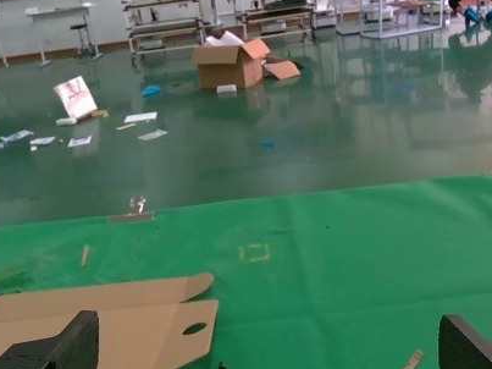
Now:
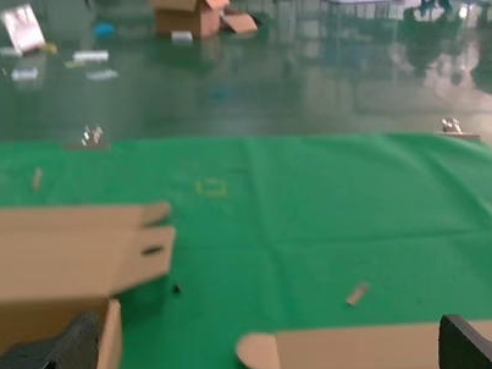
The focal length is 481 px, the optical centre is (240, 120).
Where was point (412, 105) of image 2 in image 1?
[468, 135]
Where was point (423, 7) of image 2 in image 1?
[468, 32]
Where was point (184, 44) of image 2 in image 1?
[230, 96]
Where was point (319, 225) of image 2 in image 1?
[367, 287]
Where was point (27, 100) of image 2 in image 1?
[84, 166]
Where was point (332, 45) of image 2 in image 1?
[379, 81]
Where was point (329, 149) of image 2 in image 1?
[373, 201]
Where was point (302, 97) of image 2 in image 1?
[352, 137]
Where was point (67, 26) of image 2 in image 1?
[117, 90]
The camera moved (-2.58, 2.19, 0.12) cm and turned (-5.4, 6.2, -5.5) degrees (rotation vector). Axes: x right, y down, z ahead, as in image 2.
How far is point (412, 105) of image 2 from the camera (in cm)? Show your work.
Match in image 1: (468, 135)
Lens distortion: small
Corrected for the turn = (468, 135) rotated by (5.4, -6.2, 5.5) degrees = (407, 108)
Shift in x = 407 - 412 = -5 px, too small to triangulate
Depth by eye ≈ 310.5 cm
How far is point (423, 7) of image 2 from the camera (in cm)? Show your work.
Match in image 1: (468, 32)
Lens distortion: small
Corrected for the turn = (468, 32) rotated by (5.4, -6.2, 5.5) degrees = (420, 9)
Shift in x = 420 - 423 = -3 px, too small to triangulate
Depth by eye ≈ 600.5 cm
